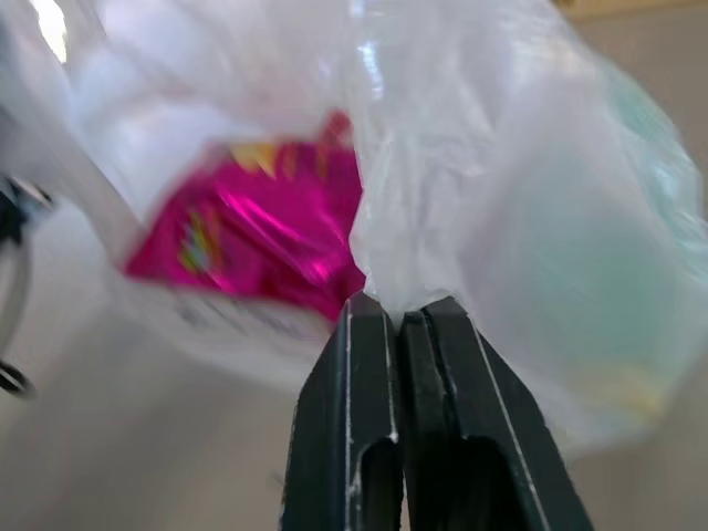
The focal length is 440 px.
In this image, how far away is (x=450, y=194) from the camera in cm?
10.1

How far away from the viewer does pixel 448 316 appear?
0.075m

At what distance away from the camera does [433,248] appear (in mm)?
95

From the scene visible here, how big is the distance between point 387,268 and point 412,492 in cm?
3.7

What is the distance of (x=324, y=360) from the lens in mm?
69

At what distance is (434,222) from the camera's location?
3.78 inches

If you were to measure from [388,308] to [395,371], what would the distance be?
1.4 cm

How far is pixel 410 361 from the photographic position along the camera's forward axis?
6.8 cm

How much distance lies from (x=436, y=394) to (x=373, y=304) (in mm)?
23

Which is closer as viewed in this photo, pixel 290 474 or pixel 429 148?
pixel 290 474

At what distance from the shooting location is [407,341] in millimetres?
73

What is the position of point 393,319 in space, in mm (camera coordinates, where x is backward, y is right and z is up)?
(-79, 8, -10)

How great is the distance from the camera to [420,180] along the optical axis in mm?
97

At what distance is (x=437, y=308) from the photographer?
0.078 meters

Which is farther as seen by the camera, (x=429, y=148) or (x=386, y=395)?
(x=429, y=148)

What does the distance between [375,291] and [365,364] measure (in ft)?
0.059

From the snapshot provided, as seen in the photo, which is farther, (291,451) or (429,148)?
(429,148)

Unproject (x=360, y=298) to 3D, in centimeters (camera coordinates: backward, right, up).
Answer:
(-8.4, 0.2, -0.6)

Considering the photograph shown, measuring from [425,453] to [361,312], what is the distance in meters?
0.027

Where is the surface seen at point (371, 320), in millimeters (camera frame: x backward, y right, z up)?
(-78, 4, -10)
